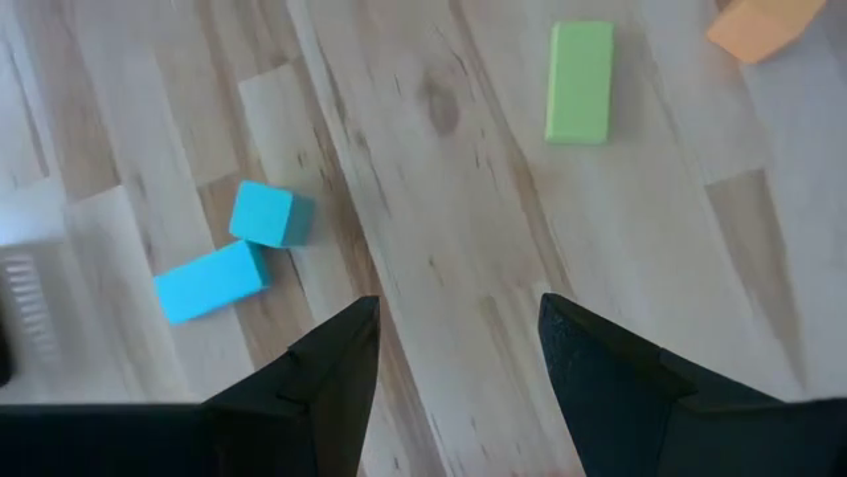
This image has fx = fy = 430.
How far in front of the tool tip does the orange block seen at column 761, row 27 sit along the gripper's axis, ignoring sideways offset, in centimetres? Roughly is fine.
about 13 cm
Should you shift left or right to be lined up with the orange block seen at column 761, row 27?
right
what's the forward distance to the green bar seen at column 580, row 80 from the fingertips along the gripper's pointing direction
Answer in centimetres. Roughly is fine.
about 14 cm
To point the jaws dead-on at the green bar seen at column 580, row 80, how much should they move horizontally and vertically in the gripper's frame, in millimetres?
right by 68 mm, then up by 59 mm
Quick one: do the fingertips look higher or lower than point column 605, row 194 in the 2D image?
lower
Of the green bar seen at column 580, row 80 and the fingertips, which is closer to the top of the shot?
the green bar seen at column 580, row 80
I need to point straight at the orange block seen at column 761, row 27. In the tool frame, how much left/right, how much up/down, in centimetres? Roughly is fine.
right by 15 cm, then up by 8 cm
